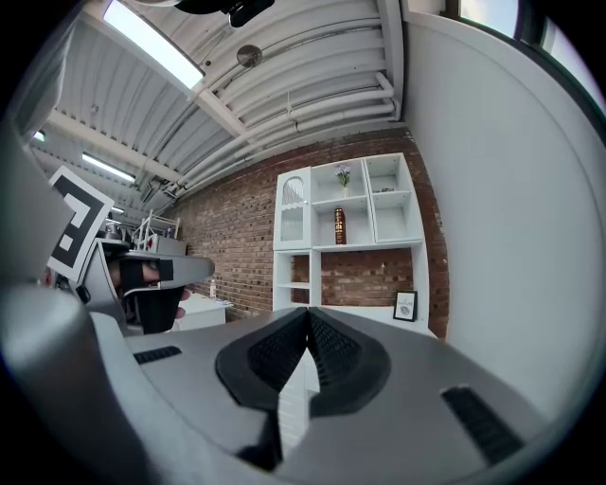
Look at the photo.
Operator: Please tell me the depth of the book at [340, 226] as seen from the camera. Measure in centimetres. Leave out the unit.
Robot: 97
Operator: ok so the spot at pixel [196, 181] and the spot at pixel [264, 223], which one is further away from the camera in this shot
Robot: spot at pixel [196, 181]
Operator: What's the camera depth reading for the spot at pixel [321, 285] in centimetres? Leave out the unit.
Robot: 117
Operator: Give me the depth of the spot at pixel [298, 278]. Measure in centimetres. Leave out the unit.
Robot: 126
Operator: depth of the spot at pixel [316, 296]
Measure in centimetres. Leave out the unit.
Robot: 98
Operator: Less than 55 centimeters from the camera: is that where the spot at pixel [378, 317] is?
Robot: No.
Operator: Find the distance between the book at [340, 226] and the spot at pixel [264, 223]. Measure in centimetres. Leave out the unit.
Robot: 91
